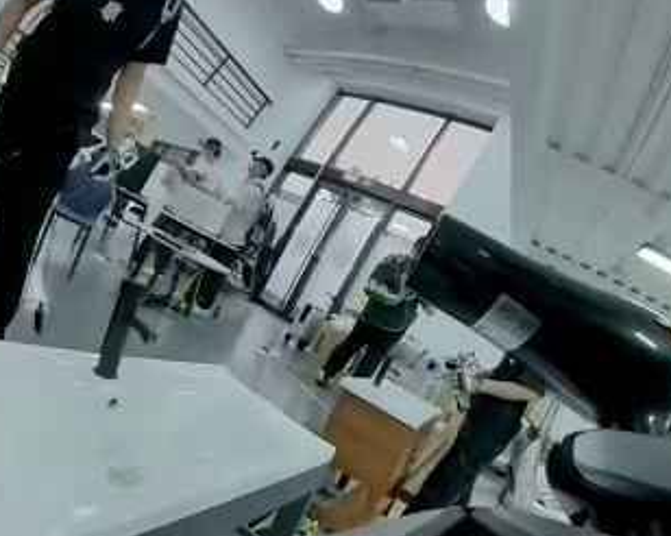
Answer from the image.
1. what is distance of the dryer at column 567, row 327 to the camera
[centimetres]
13.2
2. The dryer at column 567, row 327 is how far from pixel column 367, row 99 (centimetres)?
661.6
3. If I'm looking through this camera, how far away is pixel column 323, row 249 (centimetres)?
523.5
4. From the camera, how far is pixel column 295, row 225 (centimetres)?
556.5
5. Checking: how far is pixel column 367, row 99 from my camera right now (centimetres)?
598.6
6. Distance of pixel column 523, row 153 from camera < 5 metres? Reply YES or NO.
YES.
